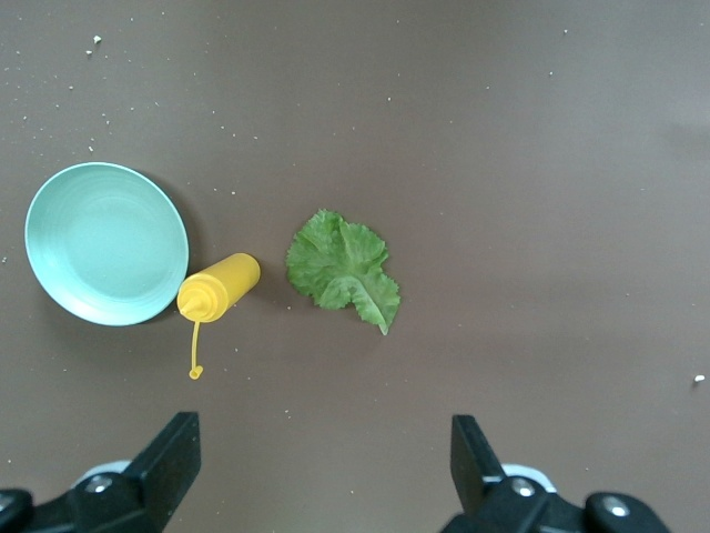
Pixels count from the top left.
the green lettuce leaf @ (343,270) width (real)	146 millimeters.
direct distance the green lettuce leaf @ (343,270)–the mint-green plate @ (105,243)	299 millimeters.
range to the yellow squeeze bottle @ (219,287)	404 millimeters.
